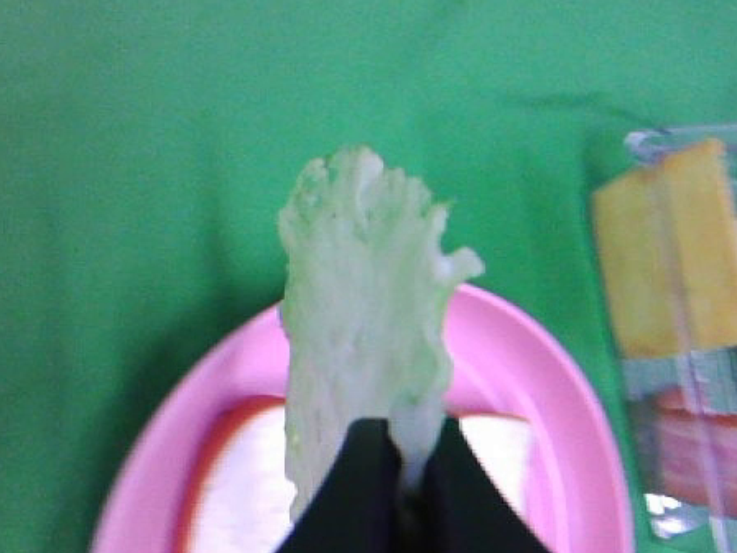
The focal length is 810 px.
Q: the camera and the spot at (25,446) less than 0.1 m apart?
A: No.
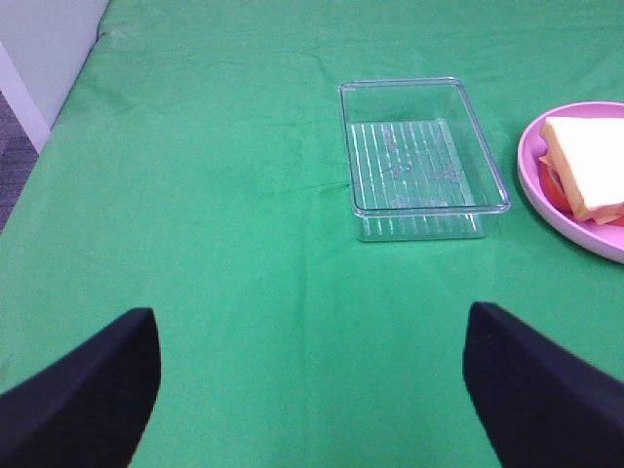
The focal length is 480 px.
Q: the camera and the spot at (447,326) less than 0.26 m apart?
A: No.
